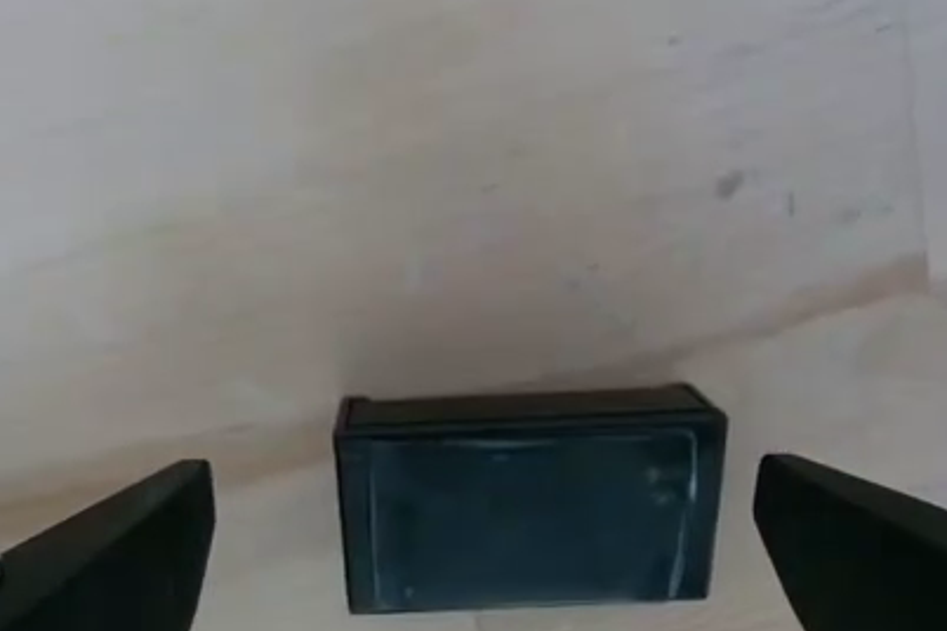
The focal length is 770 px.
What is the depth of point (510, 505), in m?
0.125
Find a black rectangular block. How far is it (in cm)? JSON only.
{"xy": [528, 505], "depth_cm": 12.5}
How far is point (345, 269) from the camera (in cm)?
12.8
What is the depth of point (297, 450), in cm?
13.9
